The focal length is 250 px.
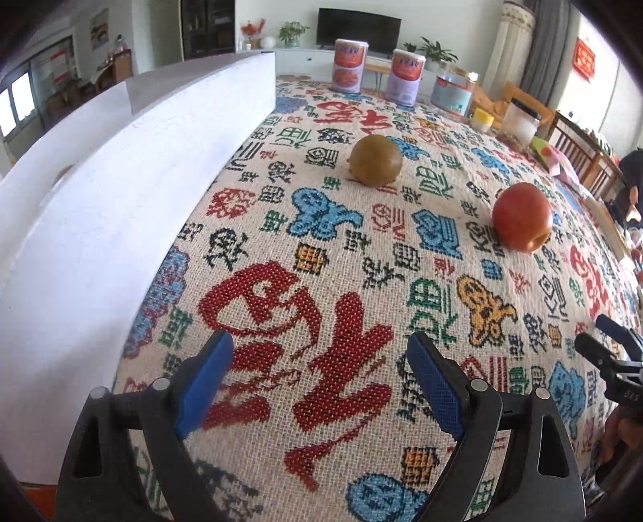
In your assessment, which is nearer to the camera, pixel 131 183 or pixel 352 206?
pixel 131 183

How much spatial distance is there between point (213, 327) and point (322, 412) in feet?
0.26

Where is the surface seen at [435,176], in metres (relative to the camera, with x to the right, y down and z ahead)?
(0.133, -0.102, 0.247)

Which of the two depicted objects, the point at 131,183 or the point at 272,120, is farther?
the point at 272,120

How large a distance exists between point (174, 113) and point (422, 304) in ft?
0.69

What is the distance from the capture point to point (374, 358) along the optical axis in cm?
13.1

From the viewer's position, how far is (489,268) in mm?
175

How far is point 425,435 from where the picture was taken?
10.4 centimetres

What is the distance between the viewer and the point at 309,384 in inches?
4.74

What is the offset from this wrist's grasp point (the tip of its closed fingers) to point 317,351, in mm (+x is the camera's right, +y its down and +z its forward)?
(0, 13, 1)

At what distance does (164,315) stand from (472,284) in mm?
220

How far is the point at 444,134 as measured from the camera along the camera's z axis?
337mm

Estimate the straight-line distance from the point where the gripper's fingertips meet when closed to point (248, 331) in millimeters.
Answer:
40

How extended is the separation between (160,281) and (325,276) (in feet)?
0.38

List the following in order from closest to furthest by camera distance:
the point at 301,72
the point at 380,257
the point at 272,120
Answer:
the point at 380,257 < the point at 272,120 < the point at 301,72

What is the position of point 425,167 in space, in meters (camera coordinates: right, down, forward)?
(0.126, -0.115, 0.256)

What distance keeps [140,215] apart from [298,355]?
128mm

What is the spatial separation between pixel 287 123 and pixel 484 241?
282 millimetres

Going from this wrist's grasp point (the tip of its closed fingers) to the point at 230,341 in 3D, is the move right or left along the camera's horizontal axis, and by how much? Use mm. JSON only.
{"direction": "left", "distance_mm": 41}

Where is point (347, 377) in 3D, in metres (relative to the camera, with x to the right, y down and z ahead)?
(0.016, 0.060, 0.124)

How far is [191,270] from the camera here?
0.15 m

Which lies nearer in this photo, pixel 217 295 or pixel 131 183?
pixel 131 183

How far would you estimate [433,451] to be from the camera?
3.85 inches

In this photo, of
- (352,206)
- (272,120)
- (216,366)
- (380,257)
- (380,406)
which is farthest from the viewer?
(272,120)

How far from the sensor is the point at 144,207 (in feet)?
0.41

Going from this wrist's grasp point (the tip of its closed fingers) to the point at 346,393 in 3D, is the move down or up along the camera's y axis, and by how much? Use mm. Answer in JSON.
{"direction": "down", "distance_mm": 33}

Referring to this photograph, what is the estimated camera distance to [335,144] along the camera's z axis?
0.871ft
